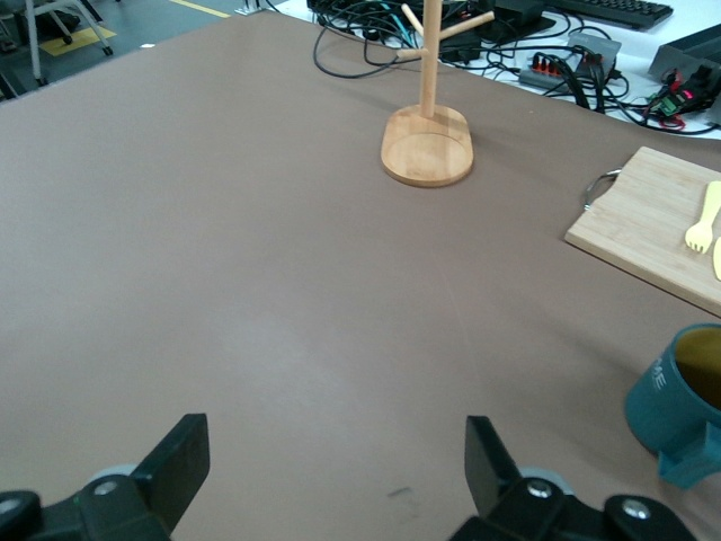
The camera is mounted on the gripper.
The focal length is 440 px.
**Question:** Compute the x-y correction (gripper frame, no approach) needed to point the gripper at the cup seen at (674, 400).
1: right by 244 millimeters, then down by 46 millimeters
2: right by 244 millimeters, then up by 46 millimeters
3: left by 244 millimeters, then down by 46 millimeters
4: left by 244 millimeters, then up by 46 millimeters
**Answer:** 1

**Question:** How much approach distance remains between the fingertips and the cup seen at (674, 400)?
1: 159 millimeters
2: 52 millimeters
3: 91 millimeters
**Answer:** 1

